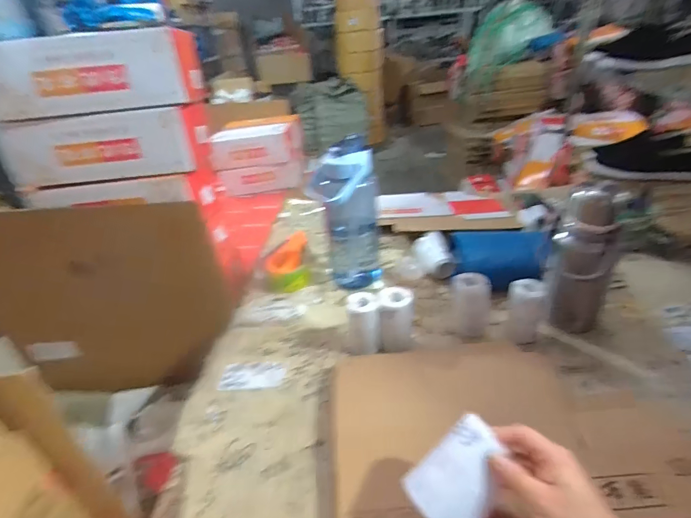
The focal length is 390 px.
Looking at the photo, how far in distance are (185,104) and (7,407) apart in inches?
19.54

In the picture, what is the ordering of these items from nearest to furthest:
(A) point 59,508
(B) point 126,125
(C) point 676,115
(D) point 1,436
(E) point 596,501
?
1. (E) point 596,501
2. (D) point 1,436
3. (A) point 59,508
4. (B) point 126,125
5. (C) point 676,115

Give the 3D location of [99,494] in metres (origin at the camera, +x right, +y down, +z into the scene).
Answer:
(-0.307, 0.295, 0.491)

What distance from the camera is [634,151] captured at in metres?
1.18

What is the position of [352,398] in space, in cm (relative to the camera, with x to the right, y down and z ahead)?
(0.9, 18.5, 51.1)

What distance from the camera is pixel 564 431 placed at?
0.47 meters

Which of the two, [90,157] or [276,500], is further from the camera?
[90,157]

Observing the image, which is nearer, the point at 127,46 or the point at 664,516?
the point at 664,516

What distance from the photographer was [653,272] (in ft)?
2.85

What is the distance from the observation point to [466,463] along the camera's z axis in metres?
0.35

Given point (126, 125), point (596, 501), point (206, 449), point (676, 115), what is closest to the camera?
point (596, 501)

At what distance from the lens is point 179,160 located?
0.69m

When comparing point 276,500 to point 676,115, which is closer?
point 276,500

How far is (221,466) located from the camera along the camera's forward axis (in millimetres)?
501

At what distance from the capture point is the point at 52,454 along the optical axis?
404 millimetres

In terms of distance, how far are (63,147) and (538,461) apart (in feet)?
2.67

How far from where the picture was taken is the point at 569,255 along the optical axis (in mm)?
598

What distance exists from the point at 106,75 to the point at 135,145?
0.11m

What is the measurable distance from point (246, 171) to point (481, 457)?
142.3 centimetres

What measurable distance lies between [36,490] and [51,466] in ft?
0.08

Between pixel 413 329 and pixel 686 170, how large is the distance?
1.00m

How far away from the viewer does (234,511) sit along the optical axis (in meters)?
0.46

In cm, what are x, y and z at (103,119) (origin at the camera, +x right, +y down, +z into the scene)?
(-40.3, -23.4, 65.2)
